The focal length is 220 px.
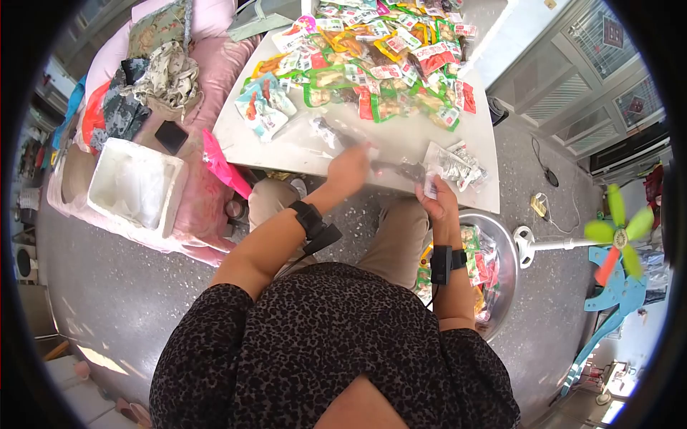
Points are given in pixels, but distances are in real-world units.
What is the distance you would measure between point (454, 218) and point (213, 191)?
65.7 cm

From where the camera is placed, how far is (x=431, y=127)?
20.03 inches

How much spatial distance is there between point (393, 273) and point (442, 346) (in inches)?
11.40

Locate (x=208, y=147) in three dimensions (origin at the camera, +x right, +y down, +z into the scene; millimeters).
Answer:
(-338, -167, 447)

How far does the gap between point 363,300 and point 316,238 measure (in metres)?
0.149

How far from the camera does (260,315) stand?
188 millimetres

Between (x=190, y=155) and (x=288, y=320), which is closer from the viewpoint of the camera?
(x=288, y=320)

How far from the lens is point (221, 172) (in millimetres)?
446

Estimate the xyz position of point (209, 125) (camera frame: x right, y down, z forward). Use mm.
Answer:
(-407, -268, 525)

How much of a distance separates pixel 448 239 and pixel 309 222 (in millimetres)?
258

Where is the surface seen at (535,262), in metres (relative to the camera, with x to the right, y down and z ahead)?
(1.245, 0.315, 1.002)

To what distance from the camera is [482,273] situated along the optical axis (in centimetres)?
85.4

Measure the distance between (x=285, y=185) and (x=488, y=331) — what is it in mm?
1082

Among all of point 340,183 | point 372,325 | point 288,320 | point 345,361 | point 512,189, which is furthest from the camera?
point 512,189

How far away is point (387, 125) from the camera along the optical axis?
500 millimetres

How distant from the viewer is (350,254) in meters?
0.910

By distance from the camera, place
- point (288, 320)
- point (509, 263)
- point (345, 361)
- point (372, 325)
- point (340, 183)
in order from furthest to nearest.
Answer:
point (509, 263), point (340, 183), point (372, 325), point (288, 320), point (345, 361)

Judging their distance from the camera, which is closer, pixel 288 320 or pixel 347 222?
pixel 288 320

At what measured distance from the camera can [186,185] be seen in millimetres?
478

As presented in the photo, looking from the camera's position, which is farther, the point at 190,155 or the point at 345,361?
the point at 190,155

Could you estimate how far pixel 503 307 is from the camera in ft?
2.785

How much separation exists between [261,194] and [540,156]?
1.869m

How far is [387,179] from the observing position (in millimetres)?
420
